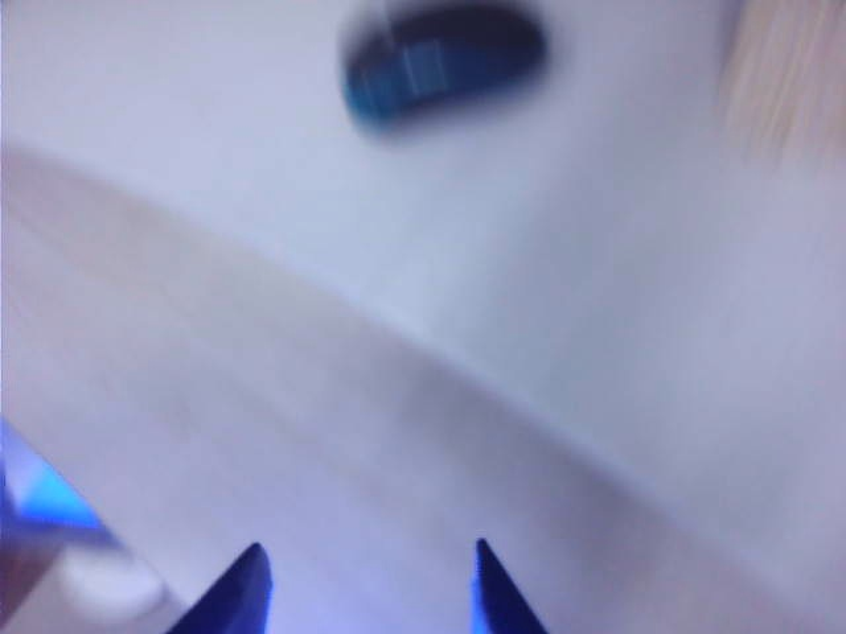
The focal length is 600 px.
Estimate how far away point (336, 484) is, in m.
0.283
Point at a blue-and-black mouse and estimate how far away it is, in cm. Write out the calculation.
Pixel: (444, 60)
Opposite edges: (343, 87), (541, 26)
Apparent span = sqrt((541 - 343)^2 + (87 - 26)^2) = 207 px
True span ≈ 9.0 cm
Distance from the camera = focal length * true span / apparent span = 600 * 9.0 / 207 = 26.1 cm
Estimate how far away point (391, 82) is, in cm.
26.0
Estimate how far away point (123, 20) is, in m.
0.383
